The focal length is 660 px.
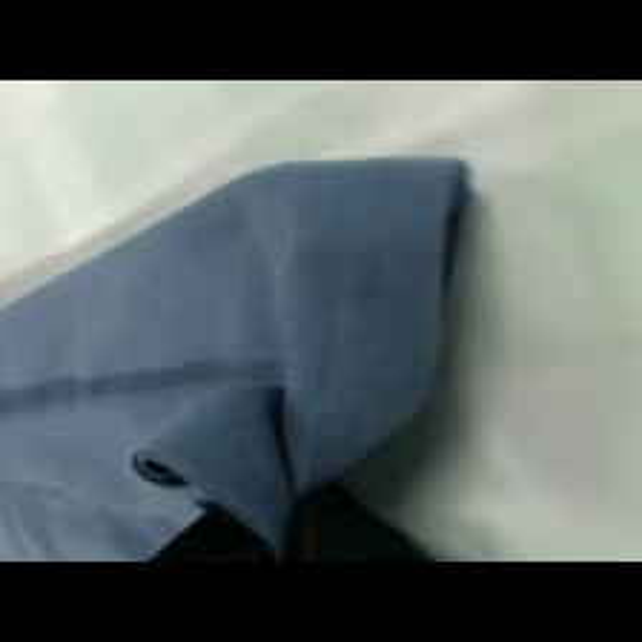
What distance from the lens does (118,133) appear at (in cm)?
21.8

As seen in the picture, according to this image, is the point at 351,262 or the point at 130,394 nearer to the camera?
the point at 351,262

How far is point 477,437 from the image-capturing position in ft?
0.54

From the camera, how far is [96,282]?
10.28 inches

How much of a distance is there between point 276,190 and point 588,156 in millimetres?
85

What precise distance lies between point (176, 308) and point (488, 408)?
11.5 centimetres

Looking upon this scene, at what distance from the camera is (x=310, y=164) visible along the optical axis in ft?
0.56

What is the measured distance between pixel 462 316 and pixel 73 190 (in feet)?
0.53

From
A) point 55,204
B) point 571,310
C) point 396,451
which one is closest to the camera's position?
point 571,310

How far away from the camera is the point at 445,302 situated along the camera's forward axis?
0.17 m

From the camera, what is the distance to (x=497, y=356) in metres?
0.15

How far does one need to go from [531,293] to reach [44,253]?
8.35 inches

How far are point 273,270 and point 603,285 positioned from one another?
0.298 ft

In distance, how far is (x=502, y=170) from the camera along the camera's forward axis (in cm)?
13.4

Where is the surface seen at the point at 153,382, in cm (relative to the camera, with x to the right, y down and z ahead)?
(-4.7, 1.0, 24.7)

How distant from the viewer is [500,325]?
0.15 meters

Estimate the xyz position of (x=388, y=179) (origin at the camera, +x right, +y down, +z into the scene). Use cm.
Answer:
(2.6, -4.3, 15.7)

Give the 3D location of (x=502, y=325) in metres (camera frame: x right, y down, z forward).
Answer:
(0.051, -0.007, 0.148)

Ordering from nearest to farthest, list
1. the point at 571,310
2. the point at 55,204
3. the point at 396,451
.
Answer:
1. the point at 571,310
2. the point at 396,451
3. the point at 55,204

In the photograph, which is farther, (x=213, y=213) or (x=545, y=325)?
(x=213, y=213)

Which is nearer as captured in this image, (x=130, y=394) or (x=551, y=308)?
(x=551, y=308)

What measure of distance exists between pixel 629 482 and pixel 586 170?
0.213 ft

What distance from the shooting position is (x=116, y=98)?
213 mm
